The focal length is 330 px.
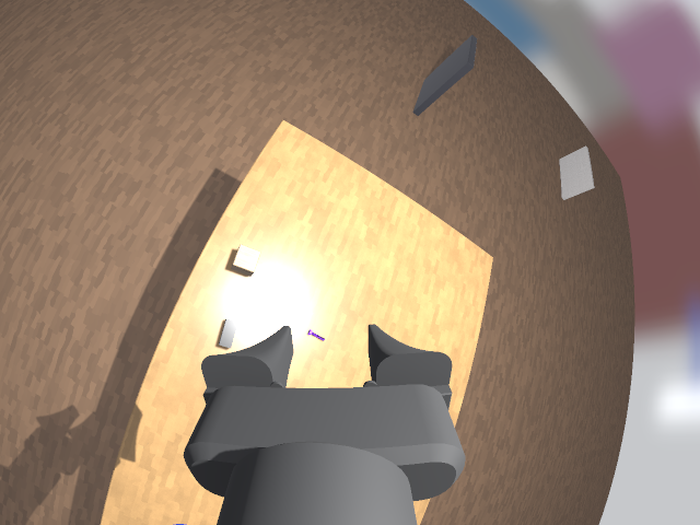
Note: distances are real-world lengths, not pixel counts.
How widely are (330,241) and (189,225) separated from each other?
0.782m

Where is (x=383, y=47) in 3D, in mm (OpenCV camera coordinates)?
(236, -1517, 1958)

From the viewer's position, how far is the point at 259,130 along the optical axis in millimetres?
1401

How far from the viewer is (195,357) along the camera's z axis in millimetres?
508

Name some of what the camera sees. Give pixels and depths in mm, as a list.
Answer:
- block (228, 333): 525 mm
- cube (245, 260): 548 mm

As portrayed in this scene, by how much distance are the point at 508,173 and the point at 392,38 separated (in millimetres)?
1350

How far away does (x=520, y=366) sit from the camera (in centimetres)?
184.7

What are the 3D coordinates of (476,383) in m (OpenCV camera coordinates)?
(0.705, 0.674, 1.647)

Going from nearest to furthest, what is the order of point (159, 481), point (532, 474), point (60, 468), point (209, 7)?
point (159, 481), point (60, 468), point (209, 7), point (532, 474)

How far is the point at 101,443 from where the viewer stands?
0.829 metres

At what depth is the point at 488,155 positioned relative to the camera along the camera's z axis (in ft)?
7.115

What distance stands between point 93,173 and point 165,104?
458 millimetres

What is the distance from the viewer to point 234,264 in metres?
0.538

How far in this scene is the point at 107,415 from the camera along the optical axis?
0.874 m

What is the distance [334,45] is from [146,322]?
1.865 metres

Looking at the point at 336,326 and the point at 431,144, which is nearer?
the point at 336,326

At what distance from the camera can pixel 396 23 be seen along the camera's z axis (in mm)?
2131

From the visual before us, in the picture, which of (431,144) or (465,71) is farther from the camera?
(431,144)
